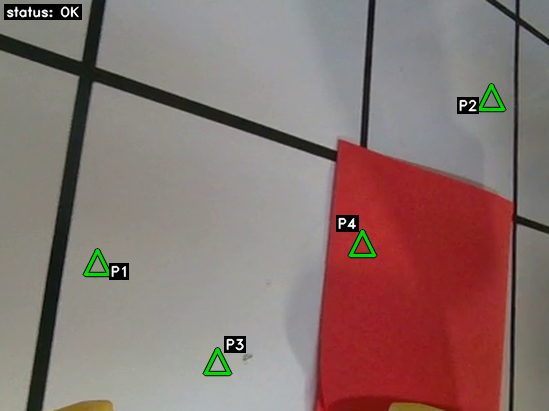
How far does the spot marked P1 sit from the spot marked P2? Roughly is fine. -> Approximately 20 centimeters.
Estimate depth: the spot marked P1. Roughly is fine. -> Approximately 13 centimeters.
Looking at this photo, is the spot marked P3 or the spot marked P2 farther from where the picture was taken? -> The spot marked P2.
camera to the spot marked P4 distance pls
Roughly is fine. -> Approximately 19 centimeters.
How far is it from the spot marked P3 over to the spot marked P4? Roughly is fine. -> Approximately 7 centimeters.
